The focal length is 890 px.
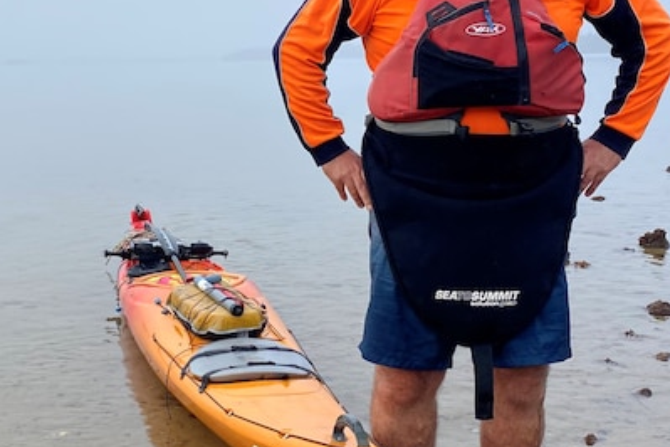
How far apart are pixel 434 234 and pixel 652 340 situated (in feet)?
18.9

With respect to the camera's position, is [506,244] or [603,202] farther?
[603,202]

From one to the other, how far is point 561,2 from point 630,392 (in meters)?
4.50

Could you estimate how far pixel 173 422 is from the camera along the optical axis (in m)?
6.73

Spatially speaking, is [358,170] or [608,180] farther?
[608,180]

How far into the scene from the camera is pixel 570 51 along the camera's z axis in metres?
3.52

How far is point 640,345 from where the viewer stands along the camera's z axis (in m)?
8.66

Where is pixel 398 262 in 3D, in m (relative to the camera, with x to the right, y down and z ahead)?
(0.25, 0.16, 3.79)

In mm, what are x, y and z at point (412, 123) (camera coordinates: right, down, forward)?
(293, -395, 3609)

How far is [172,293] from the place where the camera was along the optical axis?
24.6 feet

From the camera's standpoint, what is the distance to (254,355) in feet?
20.3

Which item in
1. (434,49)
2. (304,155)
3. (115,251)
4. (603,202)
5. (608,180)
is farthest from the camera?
(304,155)

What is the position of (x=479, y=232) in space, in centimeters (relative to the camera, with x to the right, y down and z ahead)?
(56, 3, 371)

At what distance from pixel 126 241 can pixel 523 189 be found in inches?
277

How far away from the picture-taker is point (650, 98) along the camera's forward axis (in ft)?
13.4

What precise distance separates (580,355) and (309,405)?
365 cm

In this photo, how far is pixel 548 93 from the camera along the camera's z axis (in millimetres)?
3528

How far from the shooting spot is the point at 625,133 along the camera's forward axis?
4.06m

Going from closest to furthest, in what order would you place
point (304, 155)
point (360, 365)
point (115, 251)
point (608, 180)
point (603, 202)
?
point (360, 365) < point (115, 251) < point (603, 202) < point (608, 180) < point (304, 155)

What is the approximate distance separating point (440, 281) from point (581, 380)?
14.1 ft

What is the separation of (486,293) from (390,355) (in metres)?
0.48

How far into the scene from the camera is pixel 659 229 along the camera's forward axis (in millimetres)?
13731

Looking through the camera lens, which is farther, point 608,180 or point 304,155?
point 304,155
